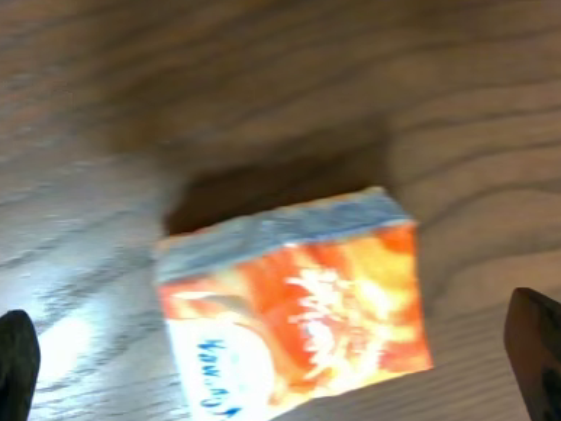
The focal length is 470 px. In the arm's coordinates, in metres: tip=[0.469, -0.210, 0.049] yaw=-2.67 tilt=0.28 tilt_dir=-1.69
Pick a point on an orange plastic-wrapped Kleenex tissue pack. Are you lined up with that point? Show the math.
Orange plastic-wrapped Kleenex tissue pack: pixel (289, 293)
Going straight down, the gripper lands at: (242, 286)
Error right in the image ≈ 0.012 m
Error up in the image ≈ -0.004 m
Image right, in the arm's axes = (cos(yaw), sin(yaw)) = (cos(-2.67), sin(-2.67)) = (-0.891, -0.454)
Image up, in the arm's axes = (-sin(yaw), cos(yaw)) = (0.454, -0.891)
Move = error right × image right + error up × image up = 0.012 × (-0.891, -0.454) + (-0.004) × (0.454, -0.891) = (-0.013, -0.002) m
Target = tip + move = (0.469, -0.210) + (-0.013, -0.002) = (0.456, -0.212) m
Distance to move = √((-0.013)² + (-0.002)²) = 0.013 m
Lined up (within 0.02 m)? 0.013 < 0.02, so yes
